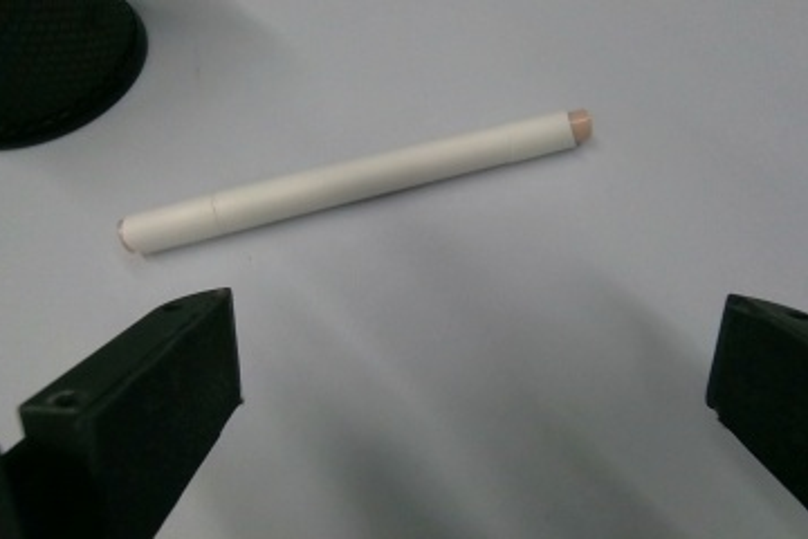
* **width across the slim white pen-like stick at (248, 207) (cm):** 1
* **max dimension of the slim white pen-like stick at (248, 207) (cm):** 15
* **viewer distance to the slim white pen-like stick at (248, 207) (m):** 0.14
